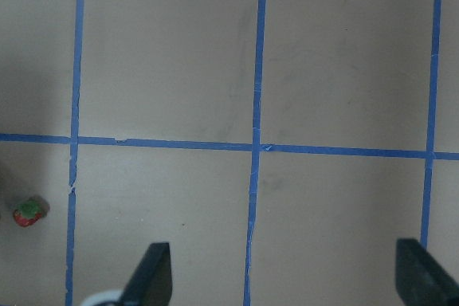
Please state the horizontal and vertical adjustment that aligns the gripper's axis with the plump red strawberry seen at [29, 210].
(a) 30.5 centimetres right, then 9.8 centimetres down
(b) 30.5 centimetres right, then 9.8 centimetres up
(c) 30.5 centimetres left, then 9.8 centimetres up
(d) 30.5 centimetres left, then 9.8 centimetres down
(d)
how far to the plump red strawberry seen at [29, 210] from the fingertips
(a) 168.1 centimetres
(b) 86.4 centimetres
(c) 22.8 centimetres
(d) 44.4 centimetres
(d)
